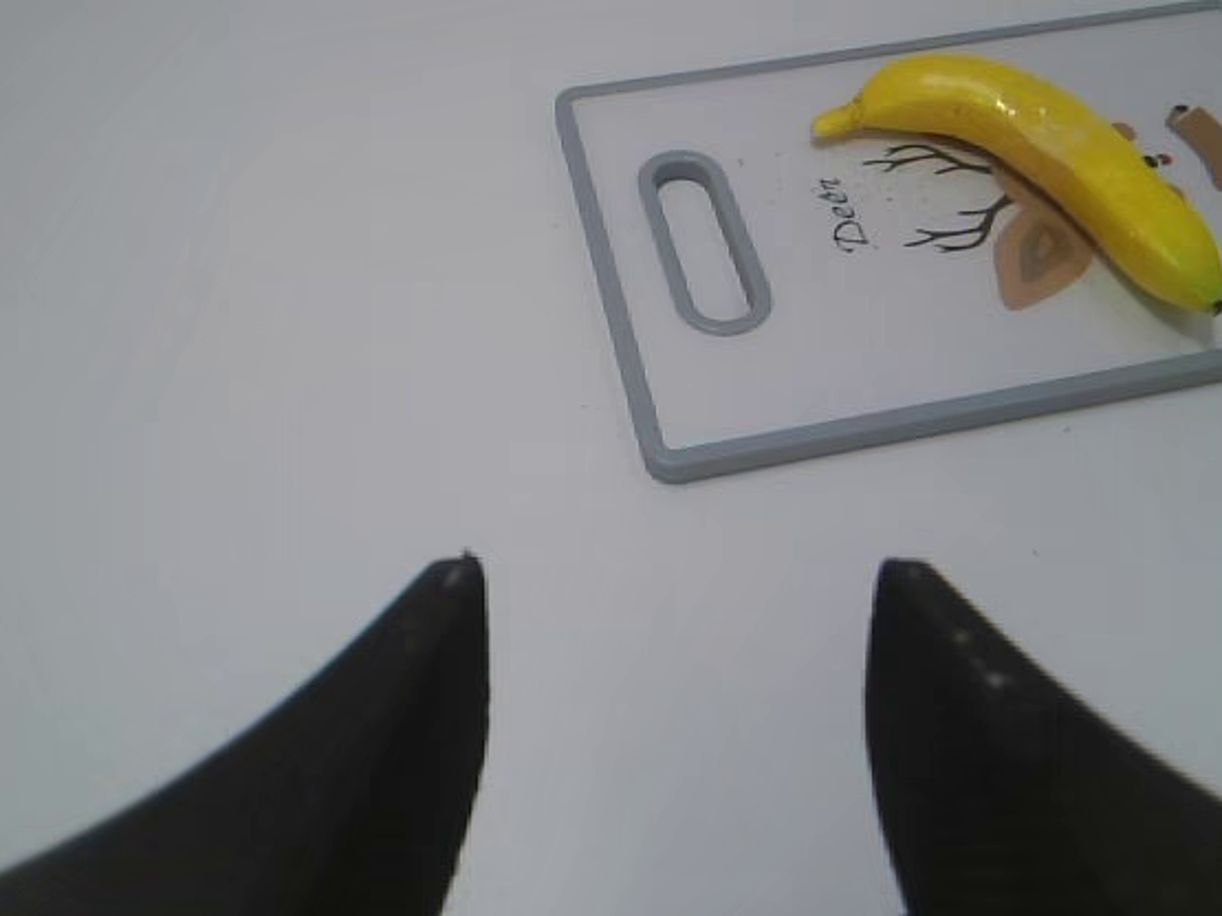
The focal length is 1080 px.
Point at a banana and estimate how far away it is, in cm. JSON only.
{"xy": [983, 102], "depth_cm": 47.5}
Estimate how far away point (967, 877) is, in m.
0.087
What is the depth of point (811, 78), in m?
0.533
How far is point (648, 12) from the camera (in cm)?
57.5
